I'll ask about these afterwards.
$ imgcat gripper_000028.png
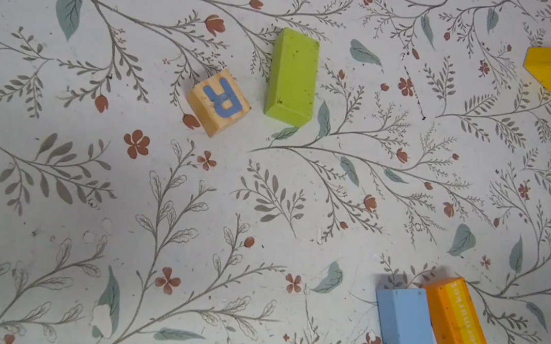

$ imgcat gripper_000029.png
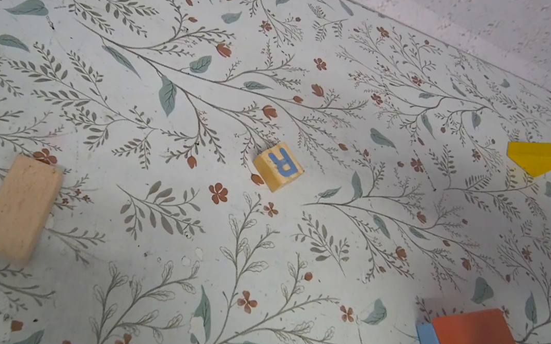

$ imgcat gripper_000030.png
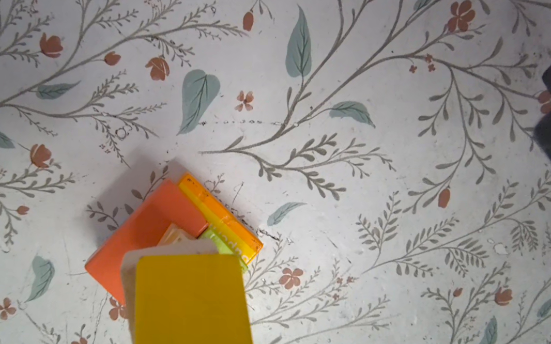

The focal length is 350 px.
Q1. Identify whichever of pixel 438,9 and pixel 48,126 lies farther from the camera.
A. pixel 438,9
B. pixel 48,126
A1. A. pixel 438,9

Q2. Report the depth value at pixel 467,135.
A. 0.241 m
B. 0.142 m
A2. A. 0.241 m

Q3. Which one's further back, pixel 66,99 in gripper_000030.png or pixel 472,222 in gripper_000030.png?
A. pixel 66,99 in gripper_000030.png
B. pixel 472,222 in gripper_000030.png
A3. B. pixel 472,222 in gripper_000030.png

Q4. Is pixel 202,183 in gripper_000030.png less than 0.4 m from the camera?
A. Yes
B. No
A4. A. Yes

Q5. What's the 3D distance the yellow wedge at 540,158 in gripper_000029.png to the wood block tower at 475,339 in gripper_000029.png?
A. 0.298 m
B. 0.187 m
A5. A. 0.298 m

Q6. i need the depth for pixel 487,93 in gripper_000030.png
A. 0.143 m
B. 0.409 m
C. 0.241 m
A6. C. 0.241 m

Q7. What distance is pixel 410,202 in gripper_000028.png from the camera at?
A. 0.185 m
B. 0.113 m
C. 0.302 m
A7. C. 0.302 m

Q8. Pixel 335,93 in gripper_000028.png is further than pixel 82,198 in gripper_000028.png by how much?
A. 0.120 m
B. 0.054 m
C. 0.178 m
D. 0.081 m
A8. A. 0.120 m

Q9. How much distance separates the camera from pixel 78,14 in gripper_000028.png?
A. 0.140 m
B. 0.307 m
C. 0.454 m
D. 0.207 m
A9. D. 0.207 m

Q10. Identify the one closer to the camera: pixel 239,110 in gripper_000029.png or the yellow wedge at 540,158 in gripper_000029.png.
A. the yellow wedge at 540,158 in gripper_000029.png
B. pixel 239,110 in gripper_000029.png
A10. B. pixel 239,110 in gripper_000029.png

